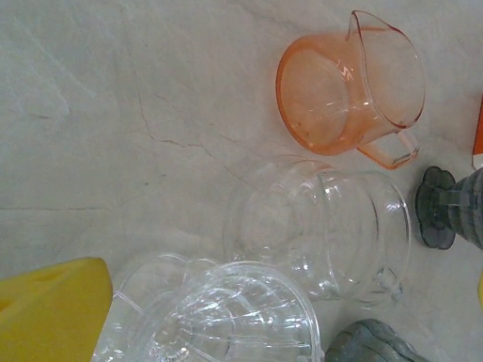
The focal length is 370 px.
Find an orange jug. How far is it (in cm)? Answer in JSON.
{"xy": [335, 112], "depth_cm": 34.5}
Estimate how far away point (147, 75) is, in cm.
23.5
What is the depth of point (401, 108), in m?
0.289
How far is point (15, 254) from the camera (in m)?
0.184
